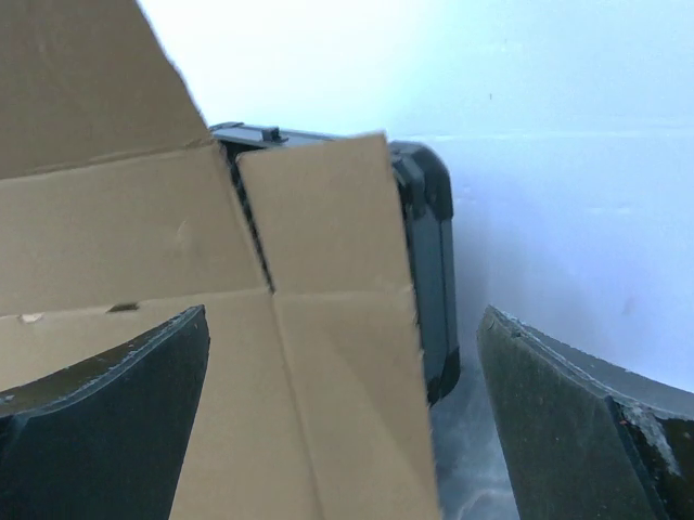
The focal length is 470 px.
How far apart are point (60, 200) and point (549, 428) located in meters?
0.193

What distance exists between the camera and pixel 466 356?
48.9 centimetres

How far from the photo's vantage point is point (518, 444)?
0.114m

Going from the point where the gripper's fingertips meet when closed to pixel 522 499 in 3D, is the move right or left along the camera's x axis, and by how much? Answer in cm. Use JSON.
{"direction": "right", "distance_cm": 4.4}

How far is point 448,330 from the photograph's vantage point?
0.357m

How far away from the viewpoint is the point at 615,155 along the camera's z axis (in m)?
0.342

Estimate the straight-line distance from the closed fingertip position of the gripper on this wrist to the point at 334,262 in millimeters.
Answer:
43

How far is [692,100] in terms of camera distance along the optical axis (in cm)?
30.2

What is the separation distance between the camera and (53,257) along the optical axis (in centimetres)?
20.3

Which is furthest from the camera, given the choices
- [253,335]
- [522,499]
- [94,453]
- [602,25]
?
[602,25]

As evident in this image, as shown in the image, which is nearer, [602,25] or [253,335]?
[253,335]

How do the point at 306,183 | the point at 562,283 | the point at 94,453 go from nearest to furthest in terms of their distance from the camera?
the point at 94,453 → the point at 306,183 → the point at 562,283

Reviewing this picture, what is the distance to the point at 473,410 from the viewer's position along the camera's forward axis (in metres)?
0.440

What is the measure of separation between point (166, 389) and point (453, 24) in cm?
34.0

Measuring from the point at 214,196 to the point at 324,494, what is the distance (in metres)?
0.163

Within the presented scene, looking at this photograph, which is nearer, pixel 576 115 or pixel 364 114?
pixel 576 115

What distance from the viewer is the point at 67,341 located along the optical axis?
0.224 metres

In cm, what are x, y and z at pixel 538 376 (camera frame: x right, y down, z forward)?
(4.2, 2.6, 10.2)

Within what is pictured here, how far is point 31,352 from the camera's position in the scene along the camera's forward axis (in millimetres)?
230

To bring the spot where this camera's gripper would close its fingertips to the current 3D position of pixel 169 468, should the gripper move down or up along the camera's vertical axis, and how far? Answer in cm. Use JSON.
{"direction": "down", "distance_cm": 3.4}

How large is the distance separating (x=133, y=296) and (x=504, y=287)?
0.347 m

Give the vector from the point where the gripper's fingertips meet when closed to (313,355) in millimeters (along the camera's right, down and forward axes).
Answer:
(-13, 26, 62)

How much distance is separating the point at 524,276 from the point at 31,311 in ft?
1.250

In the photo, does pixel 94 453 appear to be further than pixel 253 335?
No

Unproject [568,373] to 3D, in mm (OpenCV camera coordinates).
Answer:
(43, 22, 90)

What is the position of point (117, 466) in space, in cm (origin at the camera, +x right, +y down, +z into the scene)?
(-4.4, 4.0, 8.9)

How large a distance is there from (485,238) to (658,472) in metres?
0.385
